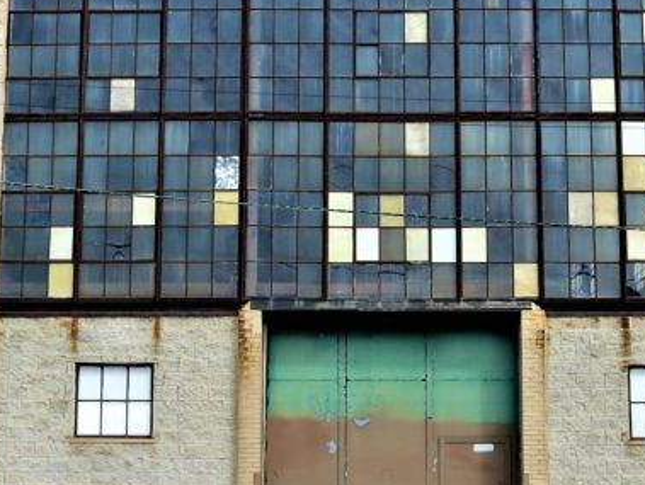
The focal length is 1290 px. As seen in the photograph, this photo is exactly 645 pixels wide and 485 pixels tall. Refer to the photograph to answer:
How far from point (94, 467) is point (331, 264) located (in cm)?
423

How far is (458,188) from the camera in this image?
17998 millimetres

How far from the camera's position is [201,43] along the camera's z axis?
1855 cm

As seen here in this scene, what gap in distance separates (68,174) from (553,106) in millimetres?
6908

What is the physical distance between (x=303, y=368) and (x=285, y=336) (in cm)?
53

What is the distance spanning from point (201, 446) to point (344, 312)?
267 cm

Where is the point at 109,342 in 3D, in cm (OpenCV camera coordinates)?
(-292, 138, 1790)

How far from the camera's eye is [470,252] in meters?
17.9

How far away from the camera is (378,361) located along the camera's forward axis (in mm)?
17947

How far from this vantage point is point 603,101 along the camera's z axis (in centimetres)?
1814

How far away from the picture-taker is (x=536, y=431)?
17.3m

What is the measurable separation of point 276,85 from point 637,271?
571 centimetres

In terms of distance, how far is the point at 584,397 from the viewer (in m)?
17.5

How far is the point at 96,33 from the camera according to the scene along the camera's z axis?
61.3ft

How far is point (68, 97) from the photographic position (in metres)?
18.6

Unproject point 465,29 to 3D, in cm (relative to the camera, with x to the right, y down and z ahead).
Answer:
(204, -303, 1836)

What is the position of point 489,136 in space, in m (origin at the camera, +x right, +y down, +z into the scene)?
(2.35, -1.49, 18.13)

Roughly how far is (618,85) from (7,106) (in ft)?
28.5
